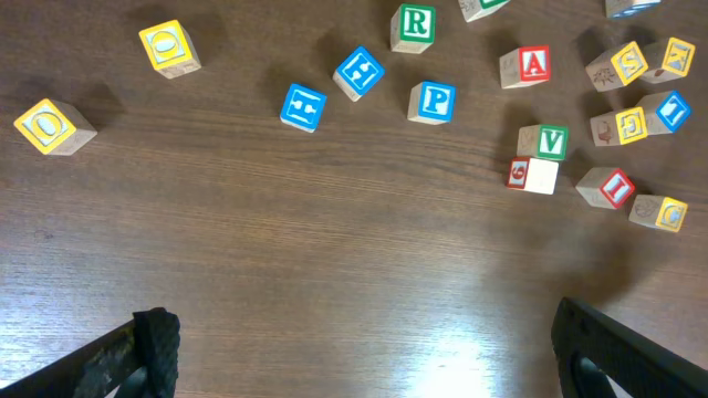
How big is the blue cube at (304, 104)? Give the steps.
True size: about 3.1 cm
Endpoints: (296, 126), (310, 90)
Size in the image = sqrt((310 - 296)^2 + (126 - 90)^2) = 39 px
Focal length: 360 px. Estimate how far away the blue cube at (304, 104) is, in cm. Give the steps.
Depth = focal length * true size / size in the image = 360 * 3.1 / 39 = 28.6 cm
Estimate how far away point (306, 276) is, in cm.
33.5
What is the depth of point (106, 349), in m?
0.07
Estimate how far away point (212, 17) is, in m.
0.30
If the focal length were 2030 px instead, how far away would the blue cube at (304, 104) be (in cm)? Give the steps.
Depth = focal length * true size / size in the image = 2030 * 3.1 / 39 = 161.4 cm
